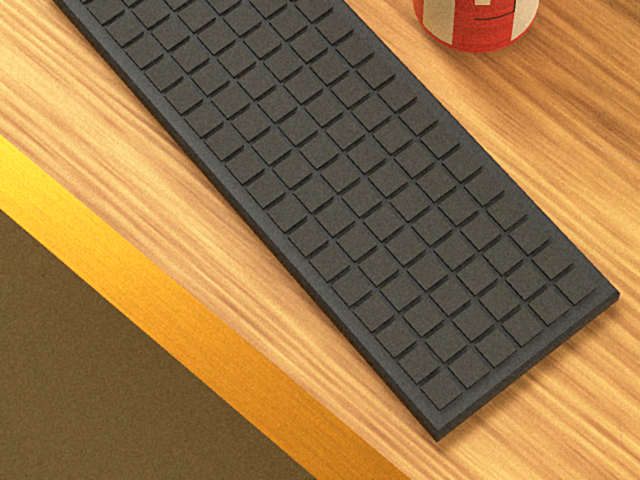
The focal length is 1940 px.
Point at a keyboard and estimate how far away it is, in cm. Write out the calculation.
Location: (358, 189)
Edge pixels: (248, 225), (417, 79)
Span in the image = sqrt((417 - 248)^2 + (225 - 79)^2) = 223 px
Real span ≈ 13.1 cm
Depth = focal length * real span / span in the image = 1940 * 13.1 / 223 = 114.0 cm
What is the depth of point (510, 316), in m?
1.051
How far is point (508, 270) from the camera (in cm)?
106.1
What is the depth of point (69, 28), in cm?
114.8
